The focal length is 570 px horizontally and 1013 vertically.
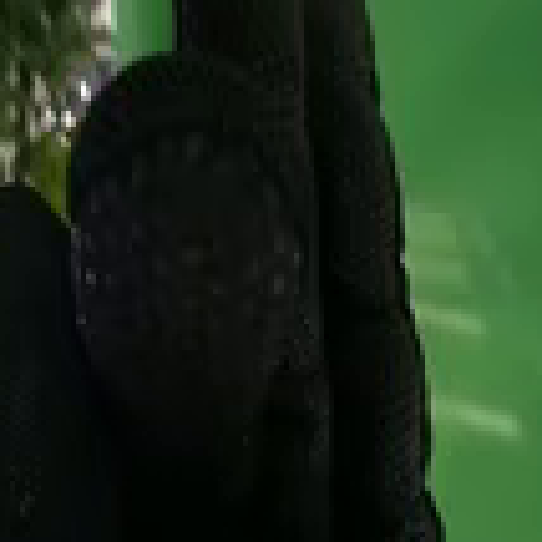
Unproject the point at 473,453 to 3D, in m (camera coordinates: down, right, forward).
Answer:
(0.209, 0.407, 1.199)

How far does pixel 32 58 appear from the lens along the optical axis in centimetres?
268.3

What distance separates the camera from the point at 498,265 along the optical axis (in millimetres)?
1147

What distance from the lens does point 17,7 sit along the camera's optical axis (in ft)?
8.449

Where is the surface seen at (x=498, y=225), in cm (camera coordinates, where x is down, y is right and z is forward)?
(-4.9, 43.2, 113.9)

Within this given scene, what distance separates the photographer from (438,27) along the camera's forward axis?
3.732ft

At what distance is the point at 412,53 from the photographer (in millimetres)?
1155

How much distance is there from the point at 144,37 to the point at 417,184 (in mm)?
628

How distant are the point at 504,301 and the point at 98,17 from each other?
7.402 ft

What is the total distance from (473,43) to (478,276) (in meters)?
0.252

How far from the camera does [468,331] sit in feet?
3.853

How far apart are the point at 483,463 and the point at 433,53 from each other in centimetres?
47.4

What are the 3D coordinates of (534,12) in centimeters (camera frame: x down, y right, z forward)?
(-26.3, 47.3, 108.6)

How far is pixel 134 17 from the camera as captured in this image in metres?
1.295

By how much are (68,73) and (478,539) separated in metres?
2.301

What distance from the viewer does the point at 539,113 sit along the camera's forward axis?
43.29 inches

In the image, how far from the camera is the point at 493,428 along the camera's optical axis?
118.2 cm
